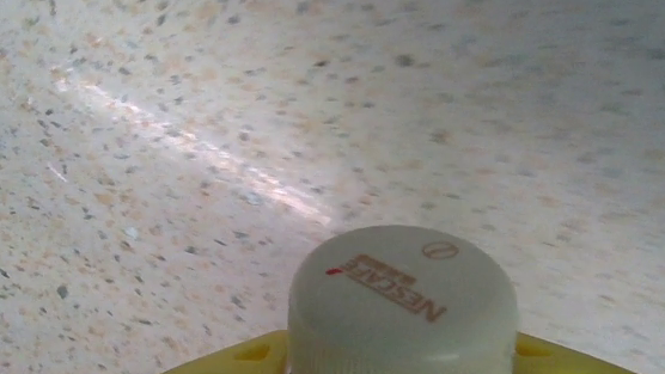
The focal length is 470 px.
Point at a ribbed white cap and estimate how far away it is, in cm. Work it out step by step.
Location: (404, 313)
Edges: (290, 337), (513, 348)
Span in the image = sqrt((513 - 290)**2 + (348 - 337)**2) = 223 px
Actual span ~ 3.2 cm
Depth = focal length * actual span / span in the image = 470 * 3.2 / 223 = 6.7 cm
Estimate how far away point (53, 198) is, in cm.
14.3
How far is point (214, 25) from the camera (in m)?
0.12
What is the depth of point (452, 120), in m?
0.14
